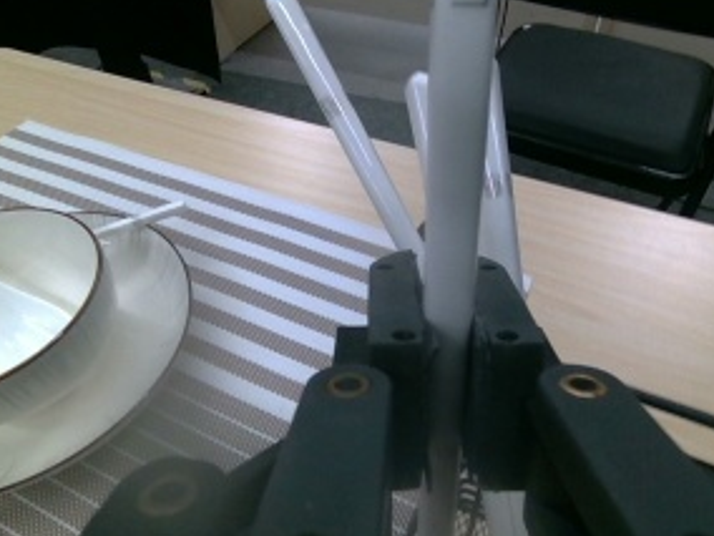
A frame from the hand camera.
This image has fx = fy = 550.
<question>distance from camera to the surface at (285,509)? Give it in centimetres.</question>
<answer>Around 5.2 cm.</answer>
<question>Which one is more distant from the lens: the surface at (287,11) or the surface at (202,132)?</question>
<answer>The surface at (202,132).</answer>
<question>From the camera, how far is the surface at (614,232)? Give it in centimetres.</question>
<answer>Around 37.0 cm.</answer>
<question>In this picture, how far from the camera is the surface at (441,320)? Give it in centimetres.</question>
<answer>Around 8.5 cm.</answer>
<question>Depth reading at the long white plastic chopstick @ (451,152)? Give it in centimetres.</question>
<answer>Around 7.4 cm.</answer>
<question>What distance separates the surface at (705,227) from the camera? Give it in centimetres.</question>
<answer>Around 36.9 cm.</answer>
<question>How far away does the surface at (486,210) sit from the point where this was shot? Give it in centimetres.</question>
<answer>Around 11.7 cm.</answer>
